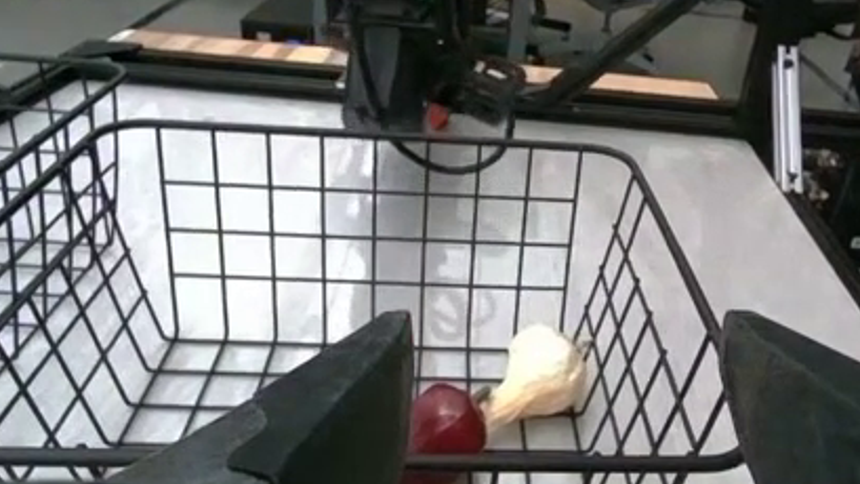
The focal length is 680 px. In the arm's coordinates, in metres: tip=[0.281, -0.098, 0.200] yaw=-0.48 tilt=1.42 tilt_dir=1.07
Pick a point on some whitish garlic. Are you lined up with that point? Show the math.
Whitish garlic: pixel (537, 375)
Spot straight below the gripper: below the image
Offset right in the image ≈ 0.029 m
Offset up in the image ≈ 0.191 m
Image right, in the arm's axes = (cos(yaw), sin(yaw)) = (cos(-0.48), sin(-0.48)) = (0.887, -0.462)
Image up, in the arm's axes = (-sin(yaw), cos(yaw)) = (0.462, 0.887)
Move = offset right × image right + offset up × image up = 0.029 × (0.887, -0.462) + 0.191 × (0.462, 0.887) = (0.114, 0.156) m
Target = tip + move = (0.281, -0.098) + (0.114, 0.156) = (0.395, 0.058) m
Length of the move = √(0.114² + 0.156²) = 0.193 m
Lined up (within 0.02 m)? 0.193 ≥ 0.02, so no
